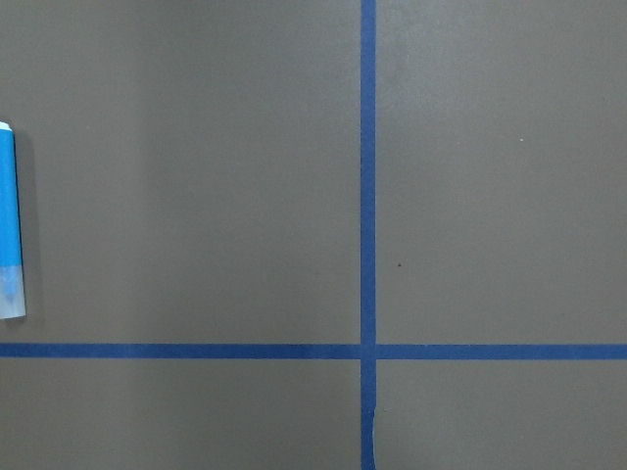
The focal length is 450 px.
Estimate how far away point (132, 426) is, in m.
0.305
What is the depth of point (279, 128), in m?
0.305
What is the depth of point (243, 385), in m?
0.302
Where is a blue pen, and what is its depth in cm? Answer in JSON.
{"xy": [9, 224], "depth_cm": 30.1}
